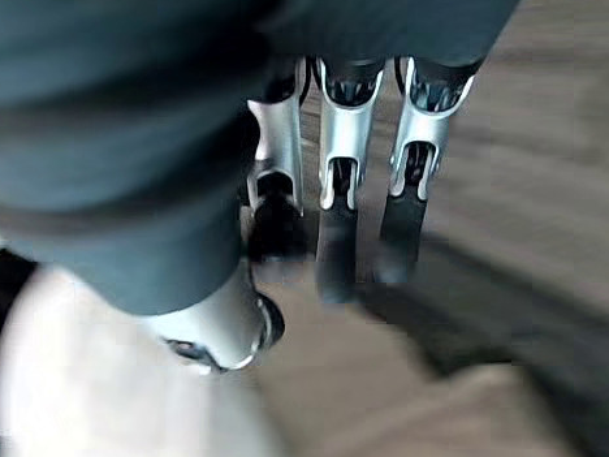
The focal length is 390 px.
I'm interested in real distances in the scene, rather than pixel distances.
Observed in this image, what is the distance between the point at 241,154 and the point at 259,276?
6.2 centimetres

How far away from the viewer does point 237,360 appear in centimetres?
10.7

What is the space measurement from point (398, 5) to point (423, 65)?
33 millimetres

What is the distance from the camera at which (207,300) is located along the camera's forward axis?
8.3 centimetres

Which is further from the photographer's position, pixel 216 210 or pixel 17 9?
pixel 216 210

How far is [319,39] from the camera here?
0.242 feet

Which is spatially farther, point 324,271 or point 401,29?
point 324,271

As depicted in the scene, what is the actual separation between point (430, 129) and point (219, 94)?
3.17 inches

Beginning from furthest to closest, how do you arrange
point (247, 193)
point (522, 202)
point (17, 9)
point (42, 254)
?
1. point (522, 202)
2. point (247, 193)
3. point (42, 254)
4. point (17, 9)

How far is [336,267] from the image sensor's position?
14.5cm

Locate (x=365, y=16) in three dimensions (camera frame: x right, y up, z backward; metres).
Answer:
(0.010, 0.035, -0.070)

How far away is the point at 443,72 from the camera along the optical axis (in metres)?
0.109

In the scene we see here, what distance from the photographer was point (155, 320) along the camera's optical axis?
0.085 m

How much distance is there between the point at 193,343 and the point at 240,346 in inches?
0.59

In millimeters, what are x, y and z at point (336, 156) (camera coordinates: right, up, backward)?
(12, 26, -150)

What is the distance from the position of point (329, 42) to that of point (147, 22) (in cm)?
3.8

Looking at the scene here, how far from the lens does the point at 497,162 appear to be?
55.9 centimetres

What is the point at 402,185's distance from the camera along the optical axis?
0.131 metres

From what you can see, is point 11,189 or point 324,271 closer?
point 11,189

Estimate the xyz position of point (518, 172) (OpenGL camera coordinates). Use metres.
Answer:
(0.289, 0.075, -0.537)

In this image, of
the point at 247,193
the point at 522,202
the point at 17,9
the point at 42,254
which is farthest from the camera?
the point at 522,202

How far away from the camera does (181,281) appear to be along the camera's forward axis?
74 millimetres

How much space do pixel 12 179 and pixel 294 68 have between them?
7.4 cm
